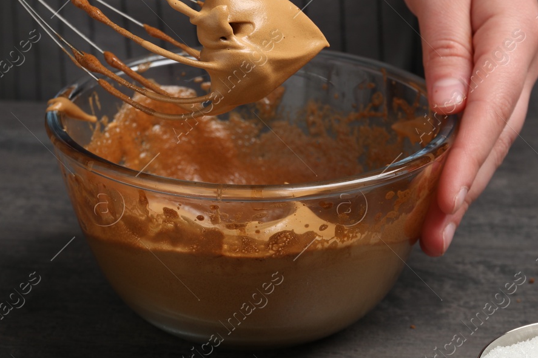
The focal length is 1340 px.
Estimate the distance from the camera to the glass mixing bowl at (262, 227). Say it as you would aloud.
=> fifty-two centimetres
depth from camera for the point at (429, 9)
Say it as you would aloud.
=> sixty centimetres
Estimate how far from the lens the point at (154, 303) is. Say it as you would aloud.
=> fifty-four centimetres
Camera-to-point at (290, 123) range? Say it as you would aloud.
=> sixty-five centimetres
How distant is the point at (154, 303) from the glass mixing bowl at (262, 227)? Say it as you would aloud.
=> six centimetres
